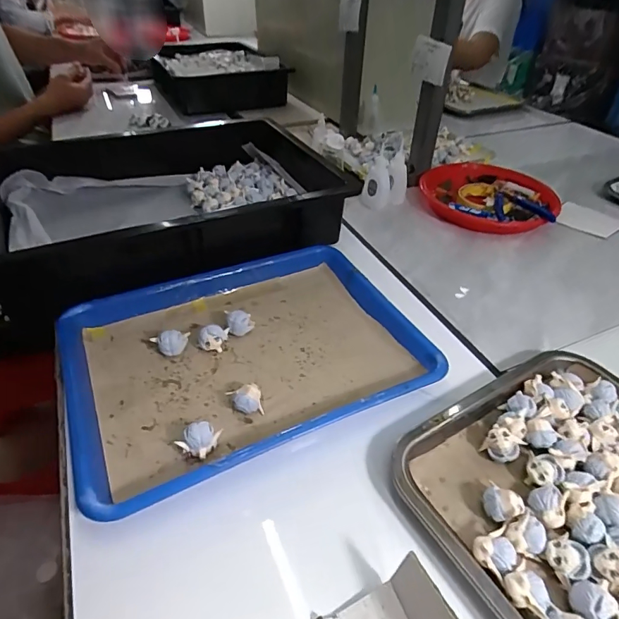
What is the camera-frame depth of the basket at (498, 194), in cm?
71.2
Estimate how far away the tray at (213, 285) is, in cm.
45.4
